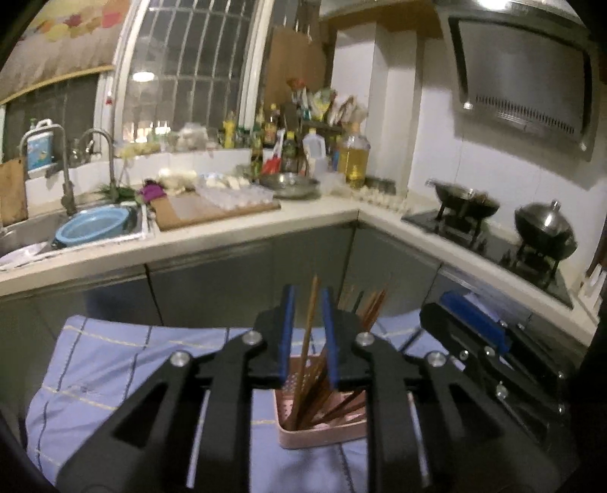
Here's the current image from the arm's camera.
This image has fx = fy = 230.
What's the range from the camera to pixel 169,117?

about 92.1 centimetres

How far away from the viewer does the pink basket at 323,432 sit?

about 19.1 centimetres

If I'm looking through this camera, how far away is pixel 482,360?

about 7.3 centimetres

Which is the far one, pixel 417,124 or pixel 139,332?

pixel 417,124

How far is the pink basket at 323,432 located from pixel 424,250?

about 65.6 centimetres

